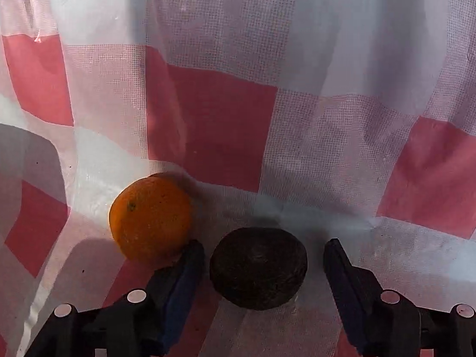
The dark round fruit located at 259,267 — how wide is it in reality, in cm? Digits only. 4.0
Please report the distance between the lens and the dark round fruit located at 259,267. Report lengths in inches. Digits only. 3.9
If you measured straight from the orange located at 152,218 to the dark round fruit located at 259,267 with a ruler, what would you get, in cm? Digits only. 4.8
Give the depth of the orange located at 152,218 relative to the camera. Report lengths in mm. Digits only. 102
